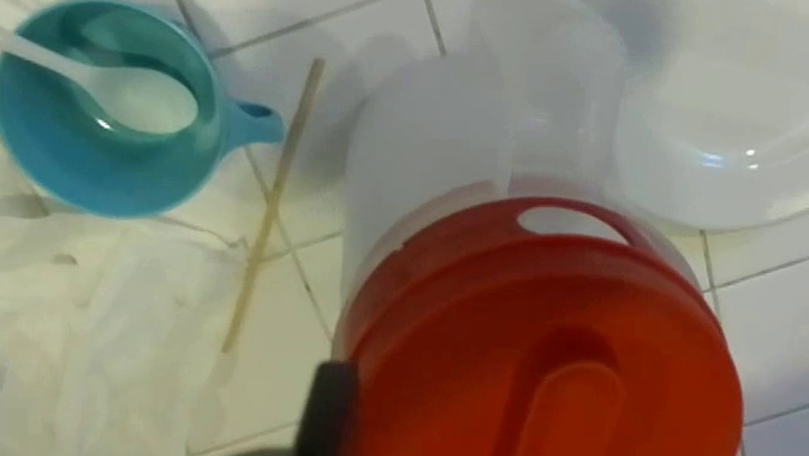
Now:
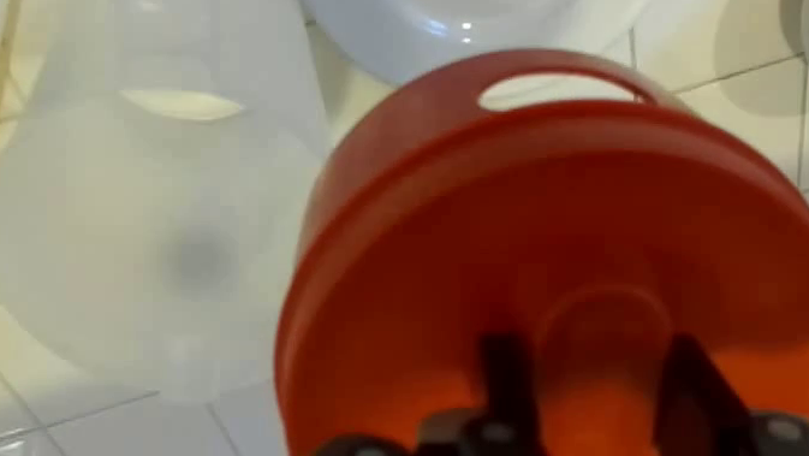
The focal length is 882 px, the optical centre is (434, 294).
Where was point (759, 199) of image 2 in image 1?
moved
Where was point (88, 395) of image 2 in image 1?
out of view
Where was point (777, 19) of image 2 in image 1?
out of view
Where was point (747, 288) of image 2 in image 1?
moved
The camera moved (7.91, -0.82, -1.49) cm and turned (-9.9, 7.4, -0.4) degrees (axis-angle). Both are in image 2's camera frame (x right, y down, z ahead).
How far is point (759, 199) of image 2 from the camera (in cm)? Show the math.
Match in image 1: it moved, so can't triangulate
Estimated depth ~ 15.8 cm
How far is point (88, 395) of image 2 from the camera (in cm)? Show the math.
Match in image 1: out of view, so can't triangulate
Estimated depth ~ 61.6 cm
